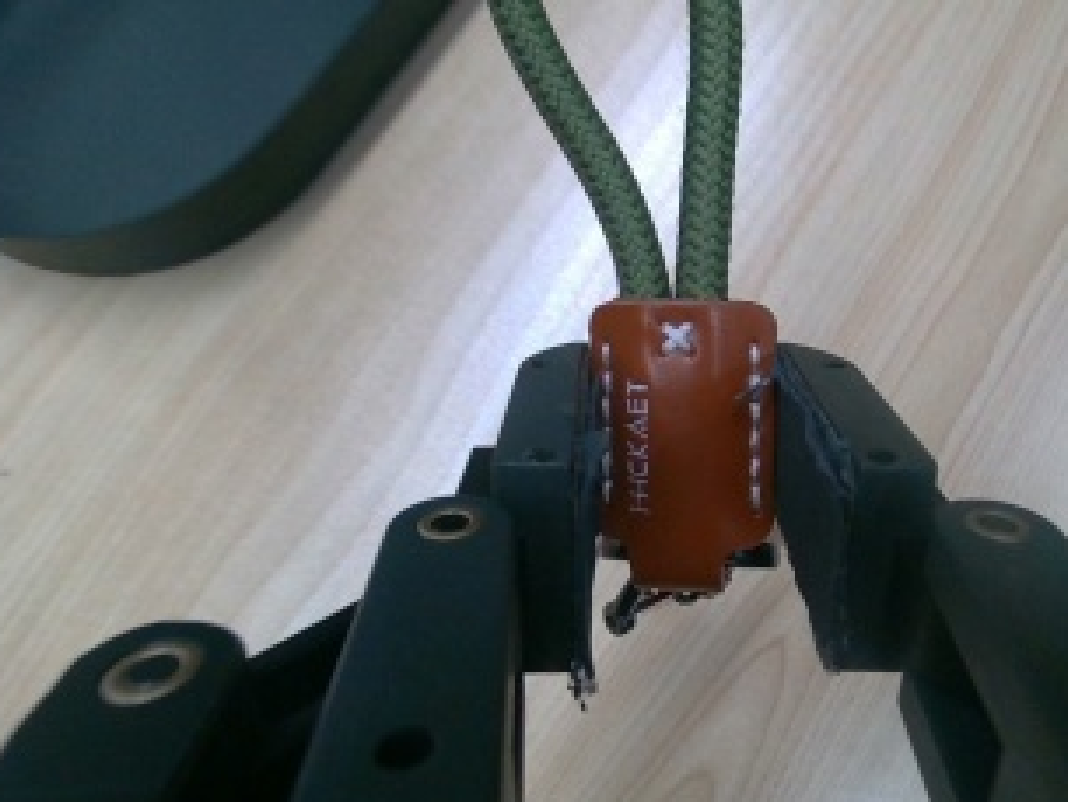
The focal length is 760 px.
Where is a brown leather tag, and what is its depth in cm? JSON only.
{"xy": [681, 351], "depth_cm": 9.4}
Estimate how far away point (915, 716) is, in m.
0.08
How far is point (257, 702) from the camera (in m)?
0.06
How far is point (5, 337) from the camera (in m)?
0.22
